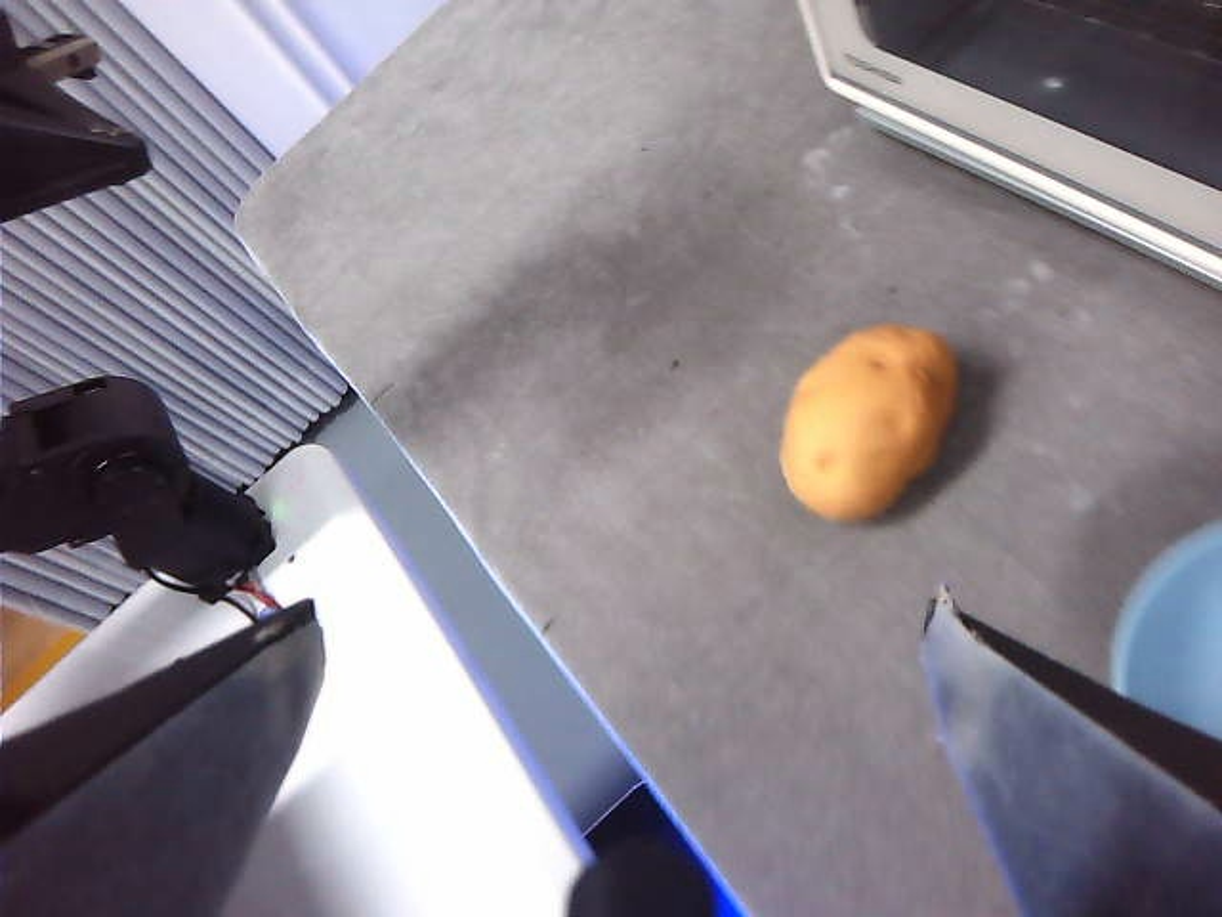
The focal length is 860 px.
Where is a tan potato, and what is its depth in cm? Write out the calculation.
Position in the image: (871, 409)
Opposite edges: (829, 518), (901, 327)
Size in pixels = sqrt((901 - 829)^2 + (518 - 327)^2) = 204 px
Physical size ≈ 9.0 cm
Distance from the camera = focal length * physical size / size in pixels = 860 * 9.0 / 204 = 37.9 cm
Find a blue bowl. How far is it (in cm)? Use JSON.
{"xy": [1169, 629], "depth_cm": 30.0}
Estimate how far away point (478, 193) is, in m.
0.637
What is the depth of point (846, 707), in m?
0.364
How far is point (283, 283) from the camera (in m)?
0.687
